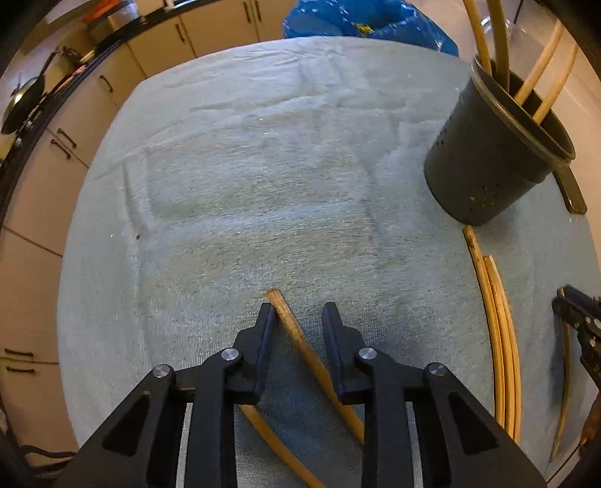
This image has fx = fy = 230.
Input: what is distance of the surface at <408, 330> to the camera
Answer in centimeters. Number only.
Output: 11.7
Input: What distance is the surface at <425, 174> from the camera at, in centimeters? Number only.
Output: 14.4
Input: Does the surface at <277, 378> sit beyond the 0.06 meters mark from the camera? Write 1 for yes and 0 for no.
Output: 1
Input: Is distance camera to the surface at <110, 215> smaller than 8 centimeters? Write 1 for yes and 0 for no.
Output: 0
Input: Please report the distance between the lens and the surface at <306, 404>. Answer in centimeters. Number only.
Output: 10.8
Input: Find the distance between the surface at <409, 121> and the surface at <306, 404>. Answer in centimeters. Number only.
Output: 23.3
